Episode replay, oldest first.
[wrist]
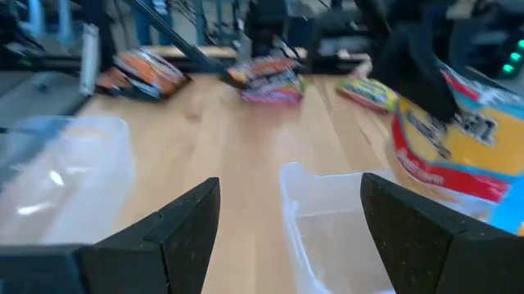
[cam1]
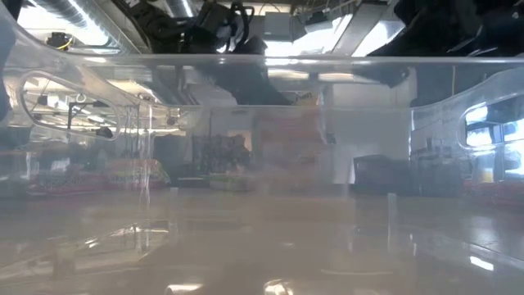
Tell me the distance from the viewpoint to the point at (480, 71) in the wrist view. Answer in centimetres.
280.3 cm
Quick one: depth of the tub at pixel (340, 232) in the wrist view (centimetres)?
30.3 cm
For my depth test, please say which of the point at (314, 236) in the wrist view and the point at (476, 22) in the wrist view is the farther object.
the point at (314, 236) in the wrist view
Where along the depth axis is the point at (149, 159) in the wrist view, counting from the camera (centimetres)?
39.4 cm
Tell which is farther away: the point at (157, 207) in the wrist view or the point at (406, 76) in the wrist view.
the point at (157, 207) in the wrist view
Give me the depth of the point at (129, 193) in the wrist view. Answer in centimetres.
34.3 cm
